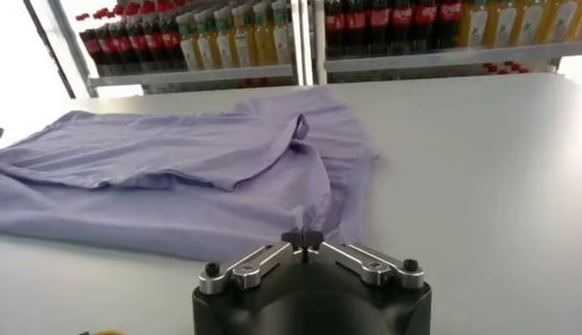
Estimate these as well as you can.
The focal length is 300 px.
Prompt: What is the distance between the cloth at pixel column 182, row 172 and the surface at column 271, row 133, measured point to point? Tell me briefly.
Response: About 13.9 cm, straight-line.

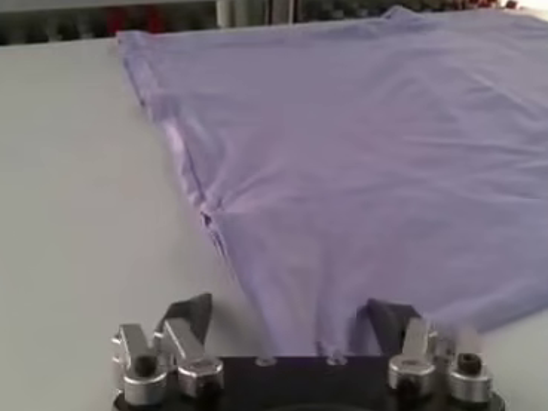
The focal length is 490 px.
Prompt: What is the distance between the shirt at pixel column 455, row 138 and the surface at column 135, row 293, measured point to point? Tell me briefly.
Response: About 27.3 cm, straight-line.

